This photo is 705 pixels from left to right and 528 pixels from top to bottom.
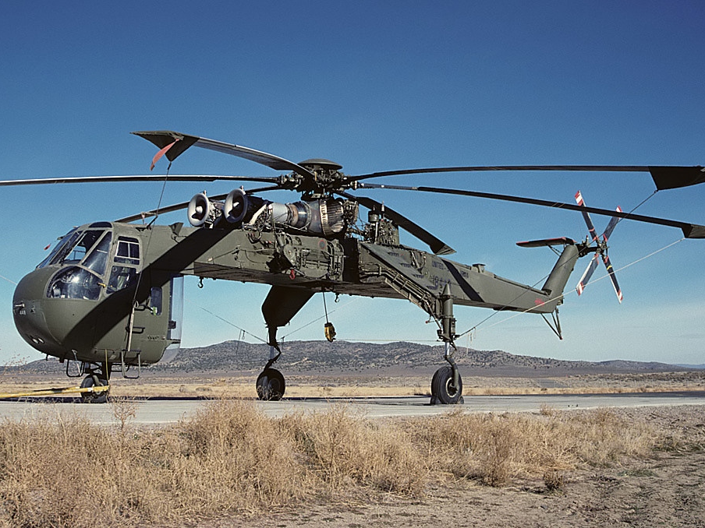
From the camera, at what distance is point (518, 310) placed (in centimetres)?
2431

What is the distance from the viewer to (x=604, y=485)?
10.8 meters

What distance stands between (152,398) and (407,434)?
12746 mm

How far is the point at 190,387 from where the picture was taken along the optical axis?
1578 inches

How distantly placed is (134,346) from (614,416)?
451 inches

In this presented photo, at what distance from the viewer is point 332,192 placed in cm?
1796

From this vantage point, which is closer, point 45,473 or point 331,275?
point 45,473

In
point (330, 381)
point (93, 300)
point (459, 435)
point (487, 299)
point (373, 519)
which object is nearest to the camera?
point (373, 519)

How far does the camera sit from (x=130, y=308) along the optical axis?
15829mm

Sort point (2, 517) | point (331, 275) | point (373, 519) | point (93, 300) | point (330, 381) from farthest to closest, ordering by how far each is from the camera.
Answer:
point (330, 381), point (331, 275), point (93, 300), point (373, 519), point (2, 517)

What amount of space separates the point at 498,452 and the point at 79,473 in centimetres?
645

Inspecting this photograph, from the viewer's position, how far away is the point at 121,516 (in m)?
7.45

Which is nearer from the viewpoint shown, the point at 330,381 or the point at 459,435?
the point at 459,435

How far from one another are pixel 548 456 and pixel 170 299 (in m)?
9.59

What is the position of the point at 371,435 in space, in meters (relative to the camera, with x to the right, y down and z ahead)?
(0.29, 2.65, 10.51)

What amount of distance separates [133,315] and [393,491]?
869cm

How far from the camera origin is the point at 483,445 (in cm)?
1152

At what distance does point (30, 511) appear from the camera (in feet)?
22.8

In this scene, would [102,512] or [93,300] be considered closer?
[102,512]

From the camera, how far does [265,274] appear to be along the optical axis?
693 inches

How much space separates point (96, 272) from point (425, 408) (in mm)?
8530

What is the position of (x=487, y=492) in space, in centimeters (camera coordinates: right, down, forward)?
(199, 339, 1010)

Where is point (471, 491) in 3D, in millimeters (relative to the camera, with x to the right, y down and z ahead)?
(1760, 3377, 10101)
